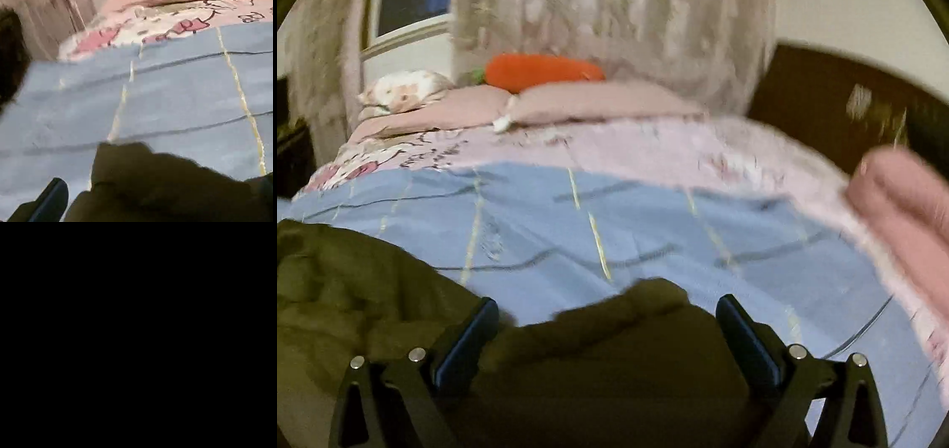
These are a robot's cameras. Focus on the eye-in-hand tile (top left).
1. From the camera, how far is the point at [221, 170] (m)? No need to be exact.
Maybe 0.18m.
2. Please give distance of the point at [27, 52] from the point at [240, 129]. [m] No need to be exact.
That's roughly 1.52m.
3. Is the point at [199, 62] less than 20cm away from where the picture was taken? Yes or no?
No.
